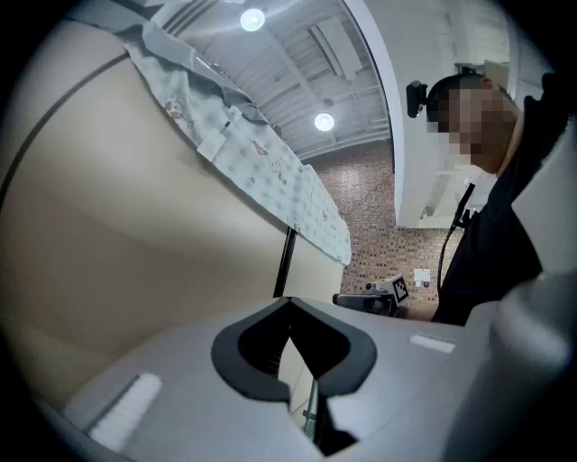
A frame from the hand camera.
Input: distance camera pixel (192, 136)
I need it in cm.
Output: Approx. 26.6 centimeters.
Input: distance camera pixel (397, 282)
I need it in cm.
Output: Approx. 26.7 centimeters.
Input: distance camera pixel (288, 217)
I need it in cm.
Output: Approx. 55.5 centimeters.
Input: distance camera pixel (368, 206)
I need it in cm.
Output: Approx. 288.8 centimeters.
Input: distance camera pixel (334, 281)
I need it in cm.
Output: Approx. 105.8 centimeters.
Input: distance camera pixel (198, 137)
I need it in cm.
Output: Approx. 27.9 centimeters.
